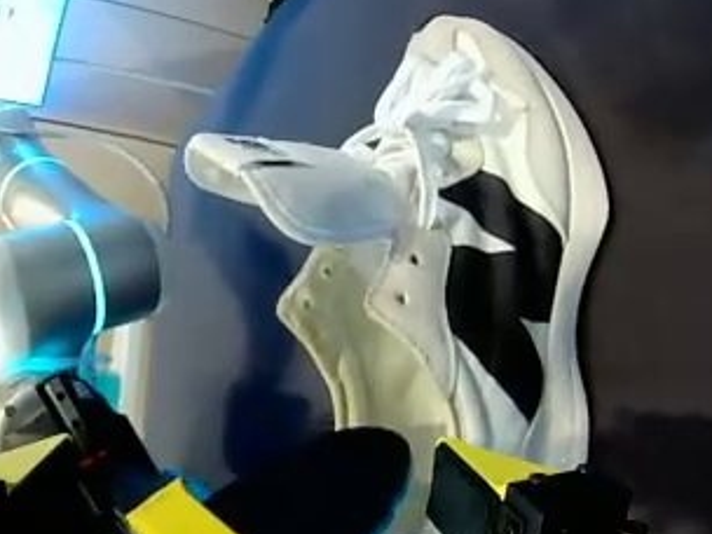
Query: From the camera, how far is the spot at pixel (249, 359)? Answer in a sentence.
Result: Seen from the camera, the spot at pixel (249, 359) lies at a depth of 52.8 centimetres.
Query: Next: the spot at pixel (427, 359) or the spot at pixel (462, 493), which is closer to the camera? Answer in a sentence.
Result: Between the spot at pixel (427, 359) and the spot at pixel (462, 493), the lens is nearest to the spot at pixel (462, 493).
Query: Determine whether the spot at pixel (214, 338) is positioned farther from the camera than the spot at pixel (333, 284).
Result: yes
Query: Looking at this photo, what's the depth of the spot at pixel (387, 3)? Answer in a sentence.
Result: The camera depth at the spot at pixel (387, 3) is 39.0 centimetres.
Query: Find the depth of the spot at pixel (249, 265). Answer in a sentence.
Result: The estimated depth of the spot at pixel (249, 265) from the camera is 57.0 centimetres.
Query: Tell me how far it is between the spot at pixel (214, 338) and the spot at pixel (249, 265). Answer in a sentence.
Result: As the crow flies, the spot at pixel (214, 338) to the spot at pixel (249, 265) is 12.9 centimetres.
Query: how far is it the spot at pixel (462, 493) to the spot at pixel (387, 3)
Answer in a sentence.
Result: The distance of the spot at pixel (462, 493) from the spot at pixel (387, 3) is about 40.4 centimetres.
